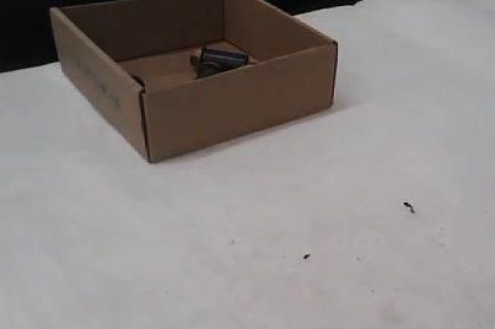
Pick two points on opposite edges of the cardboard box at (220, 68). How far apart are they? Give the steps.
Actual size ~ 18.6 cm
Edge pixels: (78, 89), (337, 51)
Size in the image = sqrt((337 - 78)**2 + (89 - 51)**2) = 262 px
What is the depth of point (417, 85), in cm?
49.7
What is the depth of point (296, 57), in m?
0.409
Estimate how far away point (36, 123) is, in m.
0.408
